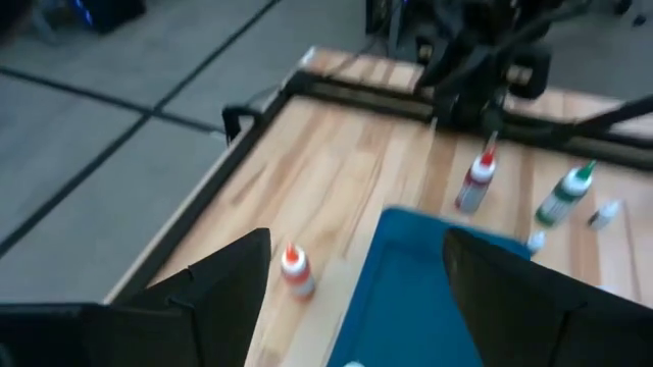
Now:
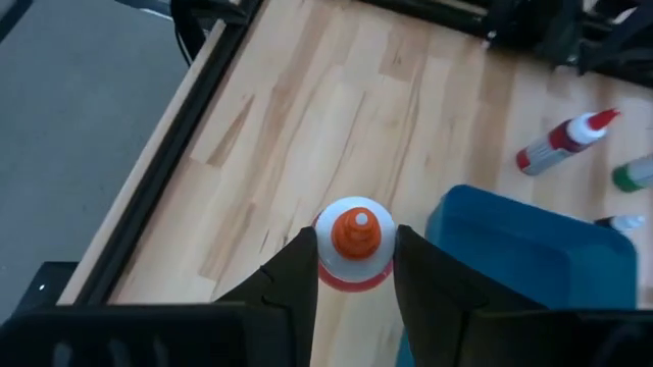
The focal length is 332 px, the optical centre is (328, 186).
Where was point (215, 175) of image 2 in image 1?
[233, 210]
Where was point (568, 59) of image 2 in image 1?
[493, 135]
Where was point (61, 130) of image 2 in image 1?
[131, 221]
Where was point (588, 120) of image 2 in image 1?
[480, 162]
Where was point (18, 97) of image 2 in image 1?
[107, 195]
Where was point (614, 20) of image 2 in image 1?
[527, 110]
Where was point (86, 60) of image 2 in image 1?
[161, 168]
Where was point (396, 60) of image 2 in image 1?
[367, 140]
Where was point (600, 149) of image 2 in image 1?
[525, 197]
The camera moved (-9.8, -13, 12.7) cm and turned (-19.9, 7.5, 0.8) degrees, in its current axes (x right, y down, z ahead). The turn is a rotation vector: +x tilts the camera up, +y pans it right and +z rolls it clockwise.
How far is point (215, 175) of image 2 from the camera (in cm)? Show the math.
In image 1: (233, 210)
Lens distortion: small
With the camera's turn undone = (233, 210) rotated by (19.9, -7.5, -0.8) degrees = (178, 92)
Shift in y = 92 − 175 = -83 px
Pixels from centre = 92 − 186 = -94 px
Depth = (focal length × move down − pixels from centre × move ahead) ÷ shift = (332 × (-13) − (-94) × 12.7) ÷ (-83) = (-4316 − (-1193.8)) ÷ (-83) = -3122.2 ÷ (-83) = 37.6 cm
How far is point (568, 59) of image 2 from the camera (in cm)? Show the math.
In image 1: (493, 135)
Lens distortion: small
With the camera's turn undone = (493, 135) rotated by (19.9, -7.5, -0.8) degrees = (456, 9)
Shift in x = 456 − 568 = -112 px
Pixels from centre = 456 − 328 = 128 px
Depth = (focal length × move right − pixels from centre × move ahead) ÷ shift = (332 × (-9.8) − 128 × 12.7) ÷ (-112) = (-3253.6 − 1625.6) ÷ (-112) = -4879.2 ÷ (-112) = 43.6 cm
